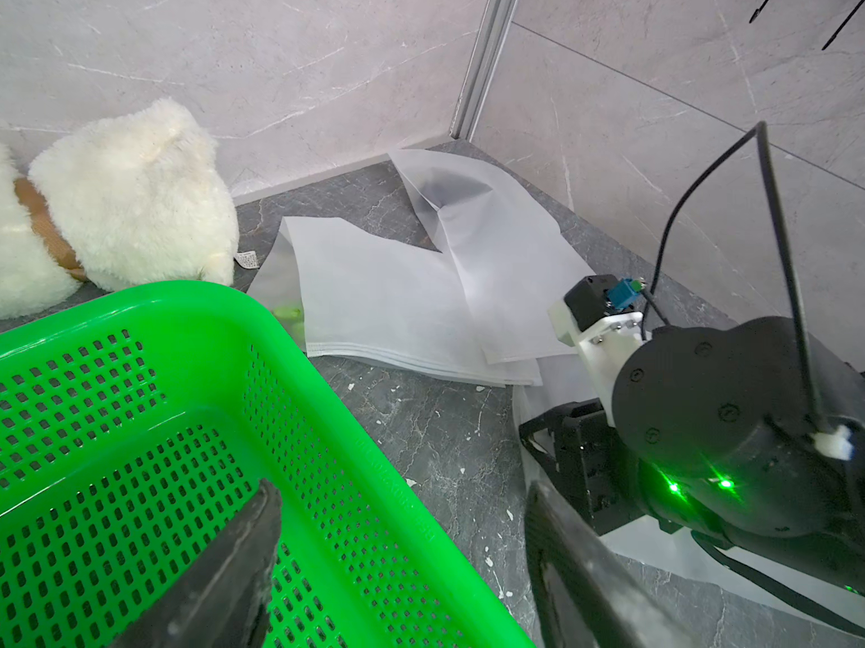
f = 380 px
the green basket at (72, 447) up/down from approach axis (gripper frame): down by 4in
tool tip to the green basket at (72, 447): 10in
